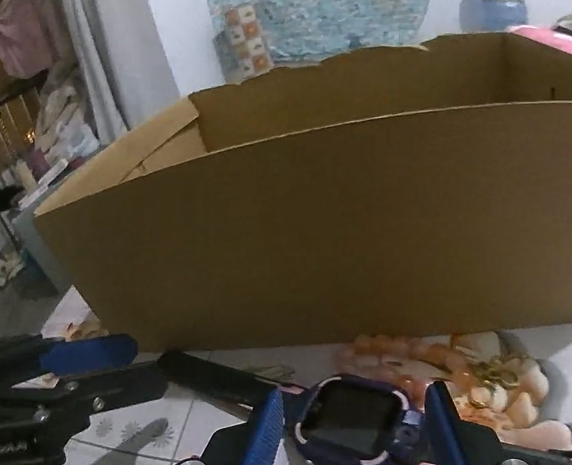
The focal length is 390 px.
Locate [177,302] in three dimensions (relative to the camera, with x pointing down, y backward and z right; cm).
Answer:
(3.3, -19.2, -5.6)

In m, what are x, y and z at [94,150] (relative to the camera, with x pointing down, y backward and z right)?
(-0.388, -1.573, -0.857)

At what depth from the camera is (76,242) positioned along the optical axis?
0.180 m

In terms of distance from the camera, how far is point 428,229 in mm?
143

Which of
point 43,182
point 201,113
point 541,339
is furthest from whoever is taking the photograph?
point 43,182

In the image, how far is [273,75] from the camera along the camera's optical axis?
1.243 feet

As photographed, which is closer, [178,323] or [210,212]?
[210,212]

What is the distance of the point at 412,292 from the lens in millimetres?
163

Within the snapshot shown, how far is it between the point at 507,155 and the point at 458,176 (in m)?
0.019

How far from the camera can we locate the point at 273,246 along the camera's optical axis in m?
0.160

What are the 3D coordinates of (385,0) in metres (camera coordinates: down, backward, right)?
(-1.310, -1.863, 0.473)

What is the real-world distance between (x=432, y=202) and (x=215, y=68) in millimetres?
2292

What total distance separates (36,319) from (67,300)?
1396 mm

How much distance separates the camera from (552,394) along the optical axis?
0.126 metres

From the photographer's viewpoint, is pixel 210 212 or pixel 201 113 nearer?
pixel 210 212

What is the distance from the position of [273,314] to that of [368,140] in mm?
98

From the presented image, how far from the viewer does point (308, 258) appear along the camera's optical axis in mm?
161

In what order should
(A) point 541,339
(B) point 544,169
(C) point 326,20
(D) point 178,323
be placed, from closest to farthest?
(B) point 544,169 < (A) point 541,339 < (D) point 178,323 < (C) point 326,20

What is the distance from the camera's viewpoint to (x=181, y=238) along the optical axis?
16.4cm

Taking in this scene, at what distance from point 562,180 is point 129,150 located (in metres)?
0.266

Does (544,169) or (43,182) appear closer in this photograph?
(544,169)

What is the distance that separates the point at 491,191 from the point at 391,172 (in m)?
0.036

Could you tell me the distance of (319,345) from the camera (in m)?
0.193
